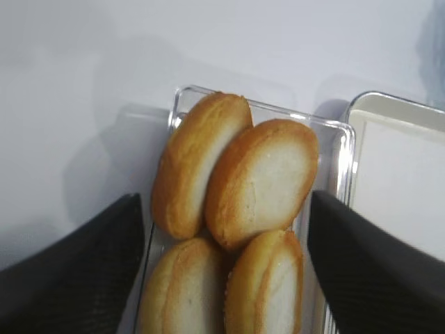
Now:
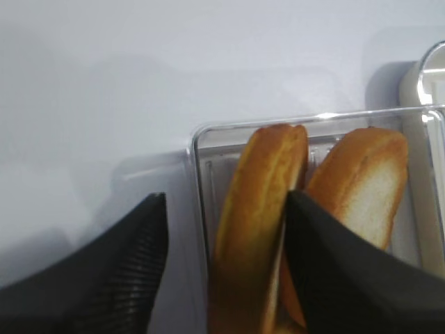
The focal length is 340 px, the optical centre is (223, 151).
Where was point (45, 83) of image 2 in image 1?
[95, 38]
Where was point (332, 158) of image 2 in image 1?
[258, 125]
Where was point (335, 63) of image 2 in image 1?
[297, 87]
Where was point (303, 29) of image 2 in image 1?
[280, 57]
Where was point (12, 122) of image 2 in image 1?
[65, 55]
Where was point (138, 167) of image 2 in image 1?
[137, 111]
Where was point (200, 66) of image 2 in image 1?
[201, 59]
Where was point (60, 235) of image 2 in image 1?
[71, 138]
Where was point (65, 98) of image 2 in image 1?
[104, 51]
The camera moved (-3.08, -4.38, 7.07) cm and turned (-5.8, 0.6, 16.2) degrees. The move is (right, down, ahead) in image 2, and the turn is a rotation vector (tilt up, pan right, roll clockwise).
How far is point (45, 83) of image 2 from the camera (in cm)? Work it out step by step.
Match in image 1: (95, 38)
Lens distortion: small
Without the rotation = (95, 38) rotated by (5.8, -0.6, -16.2) degrees = (54, 41)
Parallax in y = 41 − 83 = -42 px
Pixels from centre = 41 − 151 = -110 px
Depth = (focal length × move down − pixels from centre × move ahead) ÷ parallax = (340 × (-4.38) − (-110) × 7.07) ÷ (-42) = (-1489.2 − (-777.7)) ÷ (-42) = -711.5 ÷ (-42) = 16.9 cm
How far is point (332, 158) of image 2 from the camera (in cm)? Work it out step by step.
Match in image 1: (258, 125)
Lens distortion: small
Without the rotation = (258, 125) rotated by (5.8, -0.6, -16.2) degrees = (241, 82)
Parallax in x = 241 − 332 = -91 px
Pixels from centre = 241 − 223 = 18 px
Depth = (focal length × move right − pixels from centre × move ahead) ÷ parallax = (340 × (-3.08) − 18 × 7.07) ÷ (-91) = (-1047.2 − 127.26) ÷ (-91) = -1174.46 ÷ (-91) = 12.9 cm
